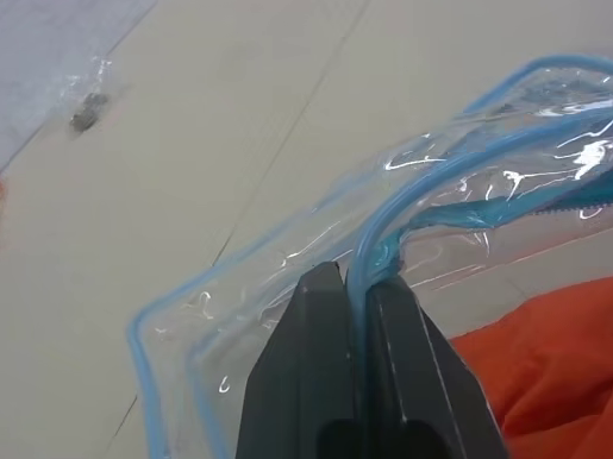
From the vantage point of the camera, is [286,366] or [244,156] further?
[244,156]

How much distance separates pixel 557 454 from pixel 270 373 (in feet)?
0.354

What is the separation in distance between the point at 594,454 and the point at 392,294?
0.294ft

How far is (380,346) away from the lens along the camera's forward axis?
69 mm

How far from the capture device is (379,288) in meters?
0.078

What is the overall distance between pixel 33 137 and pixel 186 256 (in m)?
0.340

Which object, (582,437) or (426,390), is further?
(582,437)

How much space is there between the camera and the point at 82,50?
56.4cm

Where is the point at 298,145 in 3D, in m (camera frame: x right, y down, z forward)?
(-0.006, -0.059, 0.337)

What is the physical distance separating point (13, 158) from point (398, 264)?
1.812ft

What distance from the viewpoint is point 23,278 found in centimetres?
36.5

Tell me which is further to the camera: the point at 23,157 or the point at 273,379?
the point at 23,157

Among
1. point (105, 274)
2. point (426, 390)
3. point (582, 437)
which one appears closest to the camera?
point (426, 390)

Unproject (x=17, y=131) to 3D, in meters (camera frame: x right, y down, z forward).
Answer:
(-0.323, -0.110, 0.530)

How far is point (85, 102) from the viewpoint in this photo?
500 mm

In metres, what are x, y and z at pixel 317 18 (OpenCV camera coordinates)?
(0.010, -0.196, 0.442)

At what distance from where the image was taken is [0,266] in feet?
1.278

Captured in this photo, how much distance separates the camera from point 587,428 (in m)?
0.127

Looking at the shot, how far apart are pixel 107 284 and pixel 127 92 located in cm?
25.6

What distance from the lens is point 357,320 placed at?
0.253 ft

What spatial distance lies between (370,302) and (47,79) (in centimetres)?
59.0

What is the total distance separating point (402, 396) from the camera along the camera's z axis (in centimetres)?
6.1

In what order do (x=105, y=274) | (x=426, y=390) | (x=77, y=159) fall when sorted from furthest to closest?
1. (x=77, y=159)
2. (x=105, y=274)
3. (x=426, y=390)
